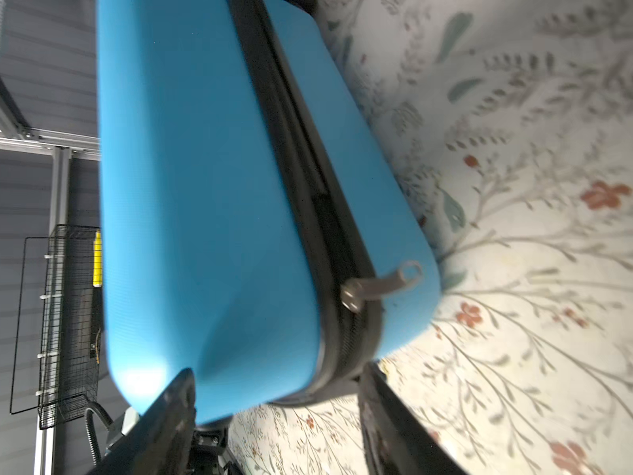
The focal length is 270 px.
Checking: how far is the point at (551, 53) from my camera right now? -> Approximately 16.2 centimeters
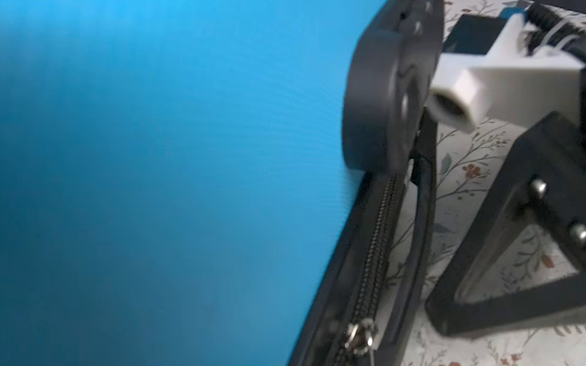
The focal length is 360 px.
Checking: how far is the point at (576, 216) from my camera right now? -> Approximately 9.7 centimeters
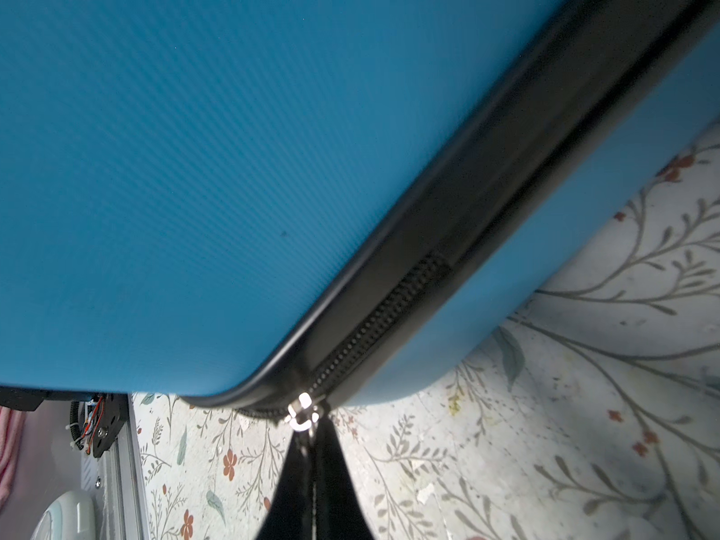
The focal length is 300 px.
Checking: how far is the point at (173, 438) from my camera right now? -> Approximately 27.2 centimeters
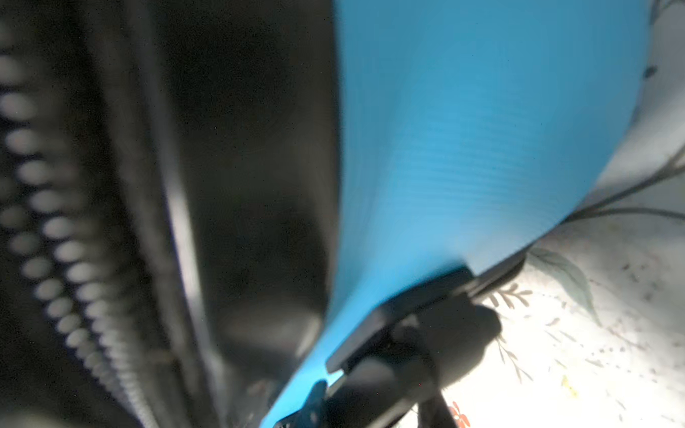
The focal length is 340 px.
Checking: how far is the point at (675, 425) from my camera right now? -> Approximately 7.7 centimeters
